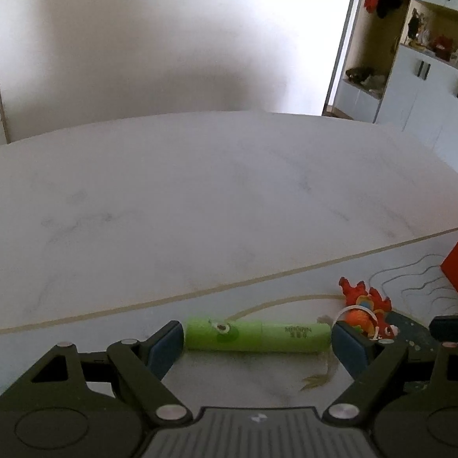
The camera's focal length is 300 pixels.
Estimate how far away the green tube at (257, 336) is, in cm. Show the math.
Actual span ≈ 1.6 cm
Opposite edges: (257, 352), (258, 321)
Span in the image = sqrt((258 - 257)^2 + (352 - 321)^2) = 31 px
Distance = focal length * actual span / span in the image = 300 * 1.6 / 31 = 15.5 cm
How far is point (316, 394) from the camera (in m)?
0.14
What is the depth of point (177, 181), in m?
0.25
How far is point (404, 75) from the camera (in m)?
1.71
